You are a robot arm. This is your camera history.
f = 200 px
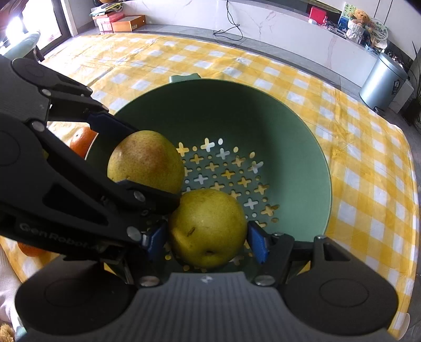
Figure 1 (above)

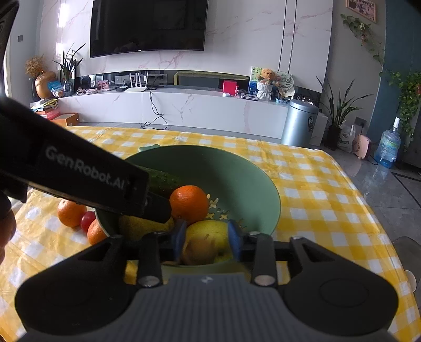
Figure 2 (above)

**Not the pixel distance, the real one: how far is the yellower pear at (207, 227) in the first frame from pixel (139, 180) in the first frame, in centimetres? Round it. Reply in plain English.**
The straight-line distance between the yellower pear at (207, 227) in the first frame and pixel (139, 180) in the first frame is 5 centimeters.

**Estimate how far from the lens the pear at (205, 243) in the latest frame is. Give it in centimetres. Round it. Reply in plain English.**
The distance between the lens and the pear at (205, 243) in the latest frame is 17 centimeters.

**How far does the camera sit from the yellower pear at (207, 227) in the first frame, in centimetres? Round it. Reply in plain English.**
The z-distance from the camera to the yellower pear at (207, 227) in the first frame is 11 centimeters.

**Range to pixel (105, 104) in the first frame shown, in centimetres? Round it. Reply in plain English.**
From where the picture was taken, pixel (105, 104) in the first frame shown is about 28 centimeters away.

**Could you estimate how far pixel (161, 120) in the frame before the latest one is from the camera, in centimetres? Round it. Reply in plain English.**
Pixel (161, 120) in the frame before the latest one appears at a camera distance of 20 centimeters.

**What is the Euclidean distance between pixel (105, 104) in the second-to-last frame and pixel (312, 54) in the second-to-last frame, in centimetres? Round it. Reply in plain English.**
Between pixel (105, 104) in the second-to-last frame and pixel (312, 54) in the second-to-last frame, the distance is 150 centimeters.

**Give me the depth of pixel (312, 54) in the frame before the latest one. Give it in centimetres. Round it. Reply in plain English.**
The camera sees pixel (312, 54) in the frame before the latest one at a depth of 111 centimeters.

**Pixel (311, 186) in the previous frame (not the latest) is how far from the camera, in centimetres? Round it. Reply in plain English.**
Relative to the camera, pixel (311, 186) in the previous frame (not the latest) sits at a depth of 15 centimeters.

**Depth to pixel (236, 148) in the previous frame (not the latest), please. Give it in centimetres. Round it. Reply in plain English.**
The camera is separated from pixel (236, 148) in the previous frame (not the latest) by 23 centimeters.

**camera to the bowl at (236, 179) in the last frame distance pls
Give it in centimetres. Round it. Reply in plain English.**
The bowl at (236, 179) in the last frame appears at a camera distance of 27 centimeters.

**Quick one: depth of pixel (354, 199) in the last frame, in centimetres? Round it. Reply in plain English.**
Pixel (354, 199) in the last frame lies at roughly 33 centimeters from the camera.

